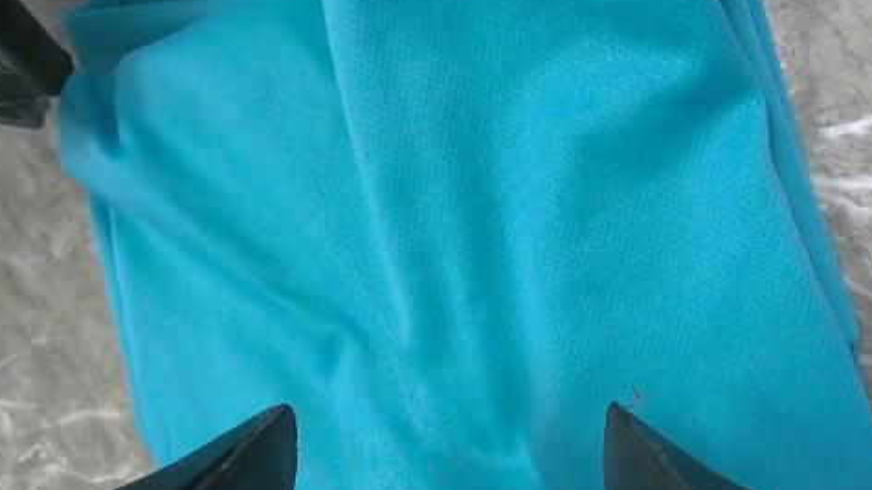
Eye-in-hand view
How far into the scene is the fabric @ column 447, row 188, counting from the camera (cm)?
18.2cm

